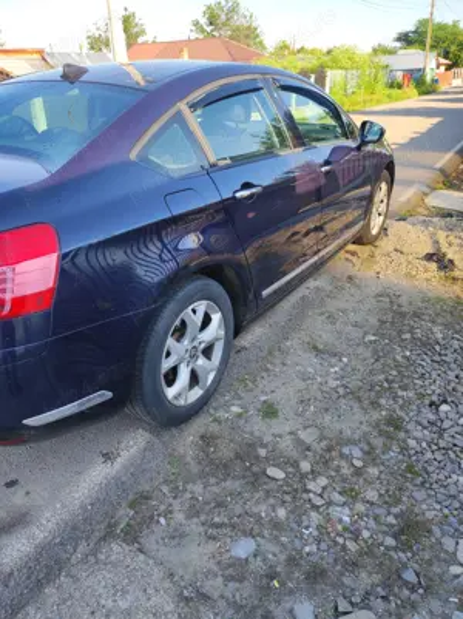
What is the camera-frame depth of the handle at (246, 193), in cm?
193.4
